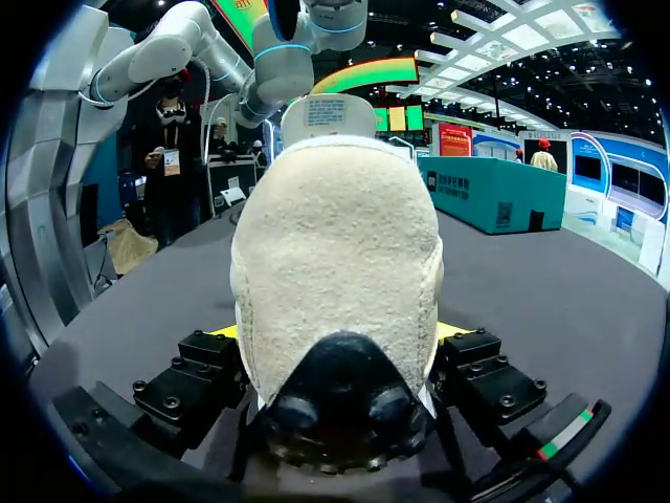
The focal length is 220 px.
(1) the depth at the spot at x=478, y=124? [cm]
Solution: 637.2 cm.
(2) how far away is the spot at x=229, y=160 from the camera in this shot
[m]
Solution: 2.022 m.
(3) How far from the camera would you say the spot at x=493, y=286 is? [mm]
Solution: 191 mm.
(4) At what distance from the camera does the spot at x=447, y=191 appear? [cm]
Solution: 48.4 cm.
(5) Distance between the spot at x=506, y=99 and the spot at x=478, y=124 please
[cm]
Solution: 164.9 cm.
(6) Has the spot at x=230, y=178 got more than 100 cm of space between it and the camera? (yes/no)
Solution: Yes.
